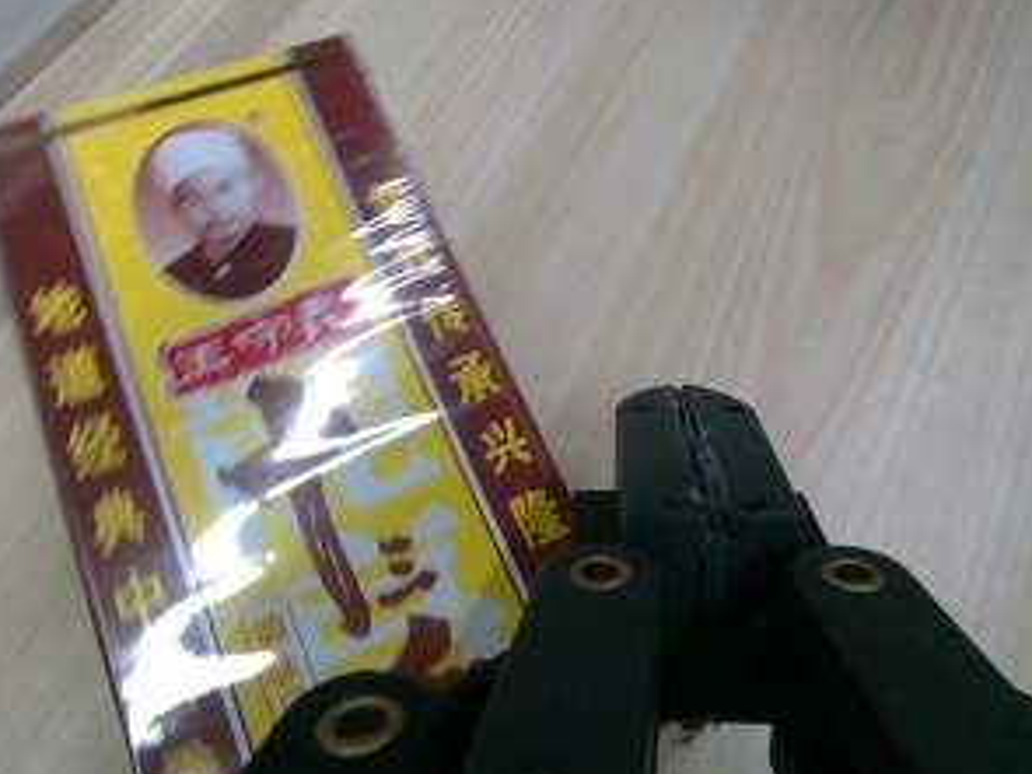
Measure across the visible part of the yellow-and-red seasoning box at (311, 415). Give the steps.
Real size ~ 5.8 cm
Opposite edges: (59, 486), (504, 362)
Size in the image = sqrt((504 - 59)**2 + (486 - 362)**2) = 462 px
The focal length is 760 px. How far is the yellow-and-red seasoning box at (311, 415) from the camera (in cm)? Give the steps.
Distance = focal length * real size / size in the image = 760 * 5.8 / 462 = 9.5 cm
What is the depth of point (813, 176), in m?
0.158
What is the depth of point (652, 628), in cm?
6.4
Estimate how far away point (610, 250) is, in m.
0.146
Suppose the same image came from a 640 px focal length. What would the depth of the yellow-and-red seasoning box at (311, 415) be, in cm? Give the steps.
Distance = focal length * real size / size in the image = 640 * 5.8 / 462 = 8.0 cm
